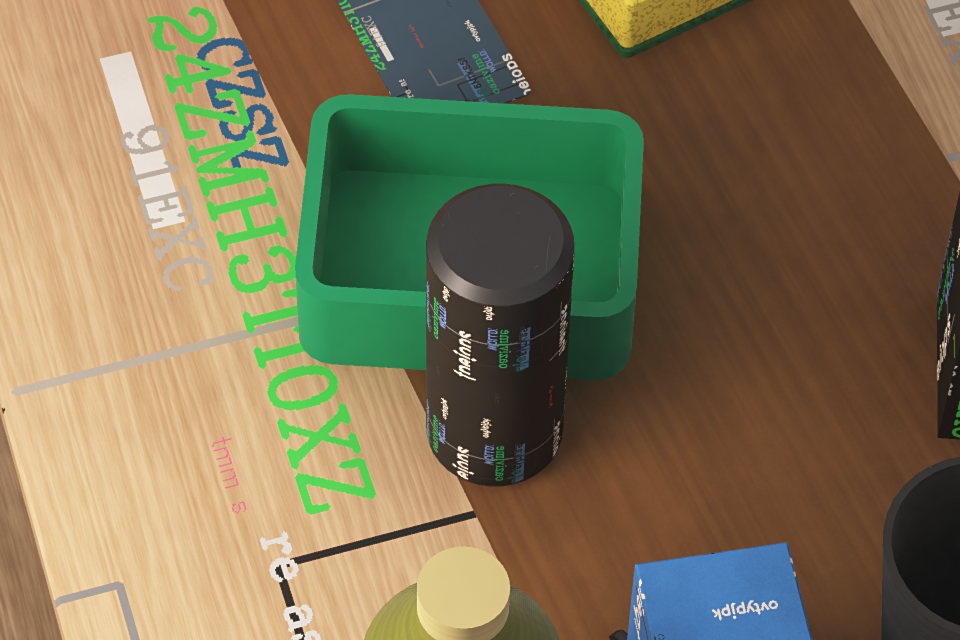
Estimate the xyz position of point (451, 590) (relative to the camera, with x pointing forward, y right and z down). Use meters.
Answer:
(1.107, -0.009, 0.087)

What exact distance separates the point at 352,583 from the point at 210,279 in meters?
0.150

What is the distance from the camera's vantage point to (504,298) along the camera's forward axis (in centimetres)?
121.6

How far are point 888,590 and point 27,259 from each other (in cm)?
39.0

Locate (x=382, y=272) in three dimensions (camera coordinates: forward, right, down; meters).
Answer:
(1.376, -0.039, -0.019)

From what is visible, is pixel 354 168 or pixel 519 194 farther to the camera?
pixel 354 168

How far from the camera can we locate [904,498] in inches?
47.35

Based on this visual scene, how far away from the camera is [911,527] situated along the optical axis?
1225 millimetres

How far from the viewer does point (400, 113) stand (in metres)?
1.369

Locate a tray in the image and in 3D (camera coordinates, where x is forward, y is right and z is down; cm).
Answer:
(422, 165), at (139.8, -2.3, -6.3)

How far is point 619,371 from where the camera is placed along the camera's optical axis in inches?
53.35

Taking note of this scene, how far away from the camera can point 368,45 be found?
1441 mm

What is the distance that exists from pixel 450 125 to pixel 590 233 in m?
0.072

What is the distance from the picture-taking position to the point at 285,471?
1329mm

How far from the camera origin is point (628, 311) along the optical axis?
1.322 m

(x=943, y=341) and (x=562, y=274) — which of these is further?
(x=943, y=341)

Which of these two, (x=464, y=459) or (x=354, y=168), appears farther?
(x=354, y=168)

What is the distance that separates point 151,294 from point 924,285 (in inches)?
12.17
